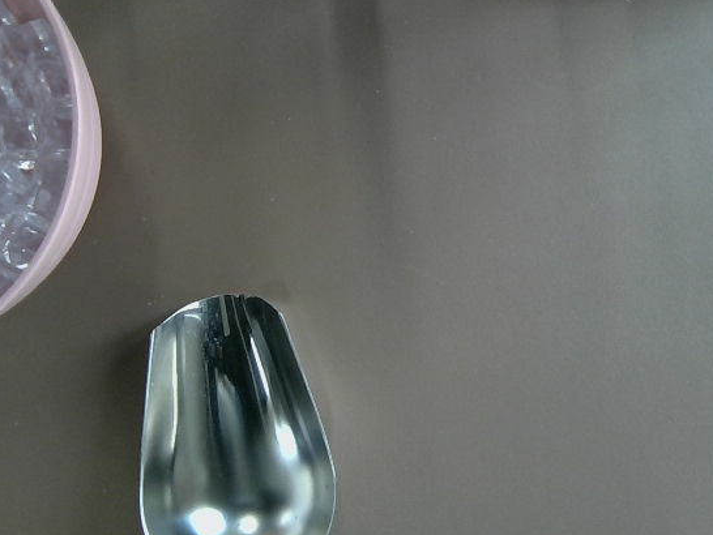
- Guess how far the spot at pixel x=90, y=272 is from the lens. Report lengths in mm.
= 335
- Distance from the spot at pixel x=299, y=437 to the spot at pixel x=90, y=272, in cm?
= 14.8
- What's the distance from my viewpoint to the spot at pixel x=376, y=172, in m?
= 0.335
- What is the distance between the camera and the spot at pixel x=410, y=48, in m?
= 0.333
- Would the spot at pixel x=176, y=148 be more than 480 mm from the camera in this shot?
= no
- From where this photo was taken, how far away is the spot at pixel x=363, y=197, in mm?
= 336
